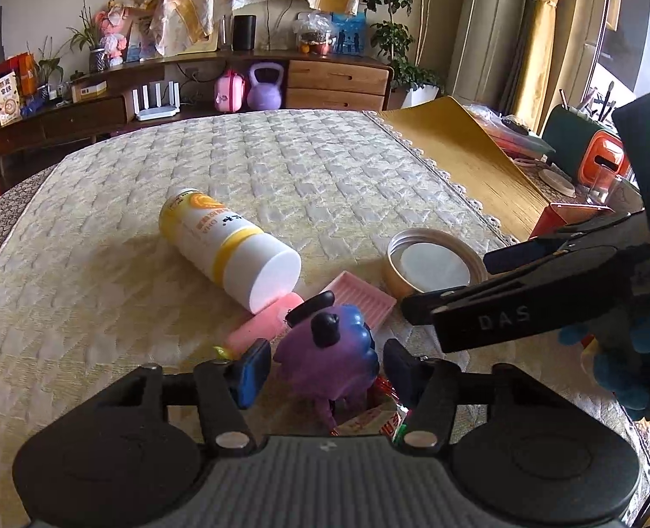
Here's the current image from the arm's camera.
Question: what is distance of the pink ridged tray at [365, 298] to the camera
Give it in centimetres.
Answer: Close to 20.5 centimetres.

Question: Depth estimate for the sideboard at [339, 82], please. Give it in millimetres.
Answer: 1391 millimetres or so.

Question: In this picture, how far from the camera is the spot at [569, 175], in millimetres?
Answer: 481 millimetres.

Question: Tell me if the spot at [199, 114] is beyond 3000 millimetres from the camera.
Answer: No.

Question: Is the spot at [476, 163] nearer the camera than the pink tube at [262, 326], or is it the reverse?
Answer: The pink tube at [262, 326] is closer to the camera.

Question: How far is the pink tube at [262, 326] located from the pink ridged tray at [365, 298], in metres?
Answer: About 0.070 metres, straight-line.

